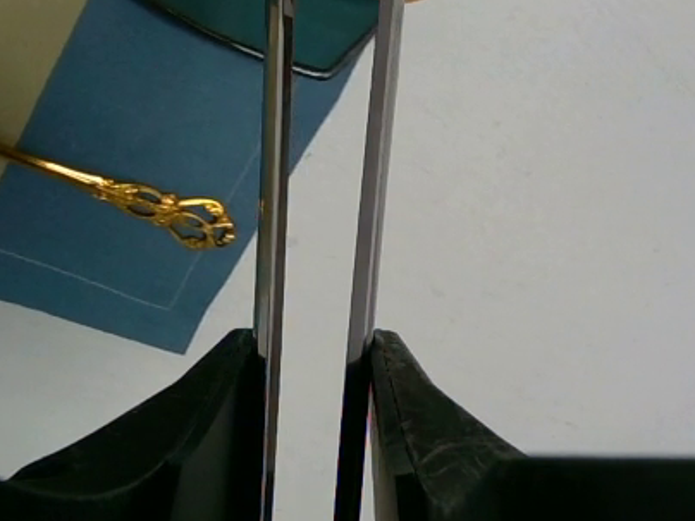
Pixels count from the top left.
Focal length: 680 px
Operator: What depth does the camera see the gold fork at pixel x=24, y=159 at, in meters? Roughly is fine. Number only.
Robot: 0.26
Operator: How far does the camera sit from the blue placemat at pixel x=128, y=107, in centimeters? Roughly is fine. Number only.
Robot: 27
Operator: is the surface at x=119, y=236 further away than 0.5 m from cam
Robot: no
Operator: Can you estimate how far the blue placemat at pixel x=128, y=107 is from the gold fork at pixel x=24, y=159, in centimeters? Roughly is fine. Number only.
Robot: 4
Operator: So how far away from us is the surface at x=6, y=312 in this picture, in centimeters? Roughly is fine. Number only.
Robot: 29
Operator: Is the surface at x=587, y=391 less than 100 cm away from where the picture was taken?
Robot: yes
